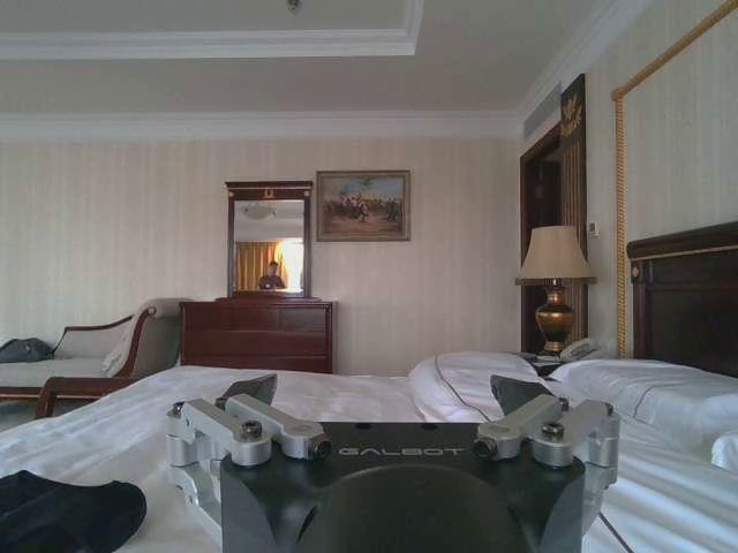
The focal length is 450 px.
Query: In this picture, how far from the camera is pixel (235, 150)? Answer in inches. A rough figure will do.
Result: 154 in
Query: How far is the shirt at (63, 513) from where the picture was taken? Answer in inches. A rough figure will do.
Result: 23 in
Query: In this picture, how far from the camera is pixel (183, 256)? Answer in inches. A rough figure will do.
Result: 153 in
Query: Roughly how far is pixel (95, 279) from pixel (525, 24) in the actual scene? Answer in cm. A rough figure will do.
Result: 381 cm
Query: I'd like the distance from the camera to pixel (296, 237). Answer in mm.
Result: 3838 mm
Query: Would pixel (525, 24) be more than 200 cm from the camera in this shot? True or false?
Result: True
